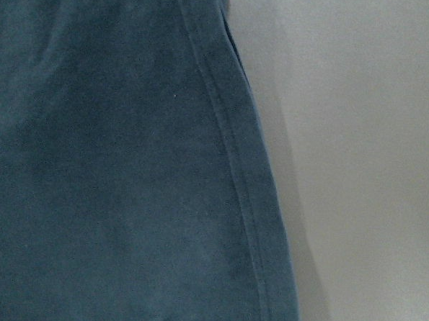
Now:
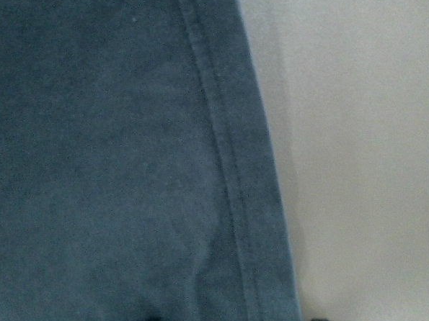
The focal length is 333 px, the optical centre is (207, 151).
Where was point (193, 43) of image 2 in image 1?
[216, 113]
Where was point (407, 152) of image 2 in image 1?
[381, 192]
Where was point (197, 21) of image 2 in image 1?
[219, 98]
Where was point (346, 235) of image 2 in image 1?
[334, 256]
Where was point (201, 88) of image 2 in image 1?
[222, 144]
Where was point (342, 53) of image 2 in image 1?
[328, 117]
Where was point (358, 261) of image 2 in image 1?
[345, 276]
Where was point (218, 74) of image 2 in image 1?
[233, 135]
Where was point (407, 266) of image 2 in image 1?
[384, 282]
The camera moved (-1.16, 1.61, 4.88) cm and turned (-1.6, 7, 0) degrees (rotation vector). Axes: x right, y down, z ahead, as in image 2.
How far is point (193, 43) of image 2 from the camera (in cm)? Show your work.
Match in image 1: (216, 113)
Lens distortion: small
With the camera's turn undone = (216, 113) rotated by (1.6, -7, 0) degrees = (175, 103)
Parallax in y = 103 - 43 = 60 px
Pixels from centre = 103 - 151 = -48 px
Depth = (focal length * move down - pixels from centre * move ahead) / parallax = (333 * 1.61 - (-48) * 4.88) / 60 = (536.13 - (-234.24)) / 60 = 770.37 / 60 = 12.8 cm
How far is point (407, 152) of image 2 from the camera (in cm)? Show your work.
Match in image 1: (381, 192)
Lens distortion: small
With the camera's turn undone = (381, 192) rotated by (1.6, -7, 0) degrees = (332, 181)
Parallax in x = 332 - 407 = -75 px
Pixels from centre = 332 - 207 = 125 px
Depth = (focal length * move right - pixels from centre * move ahead) / parallax = (333 * (-1.16) - 125 * 4.88) / (-75) = (-386.28 - 610) / (-75) = -996.28 / (-75) = 13.3 cm
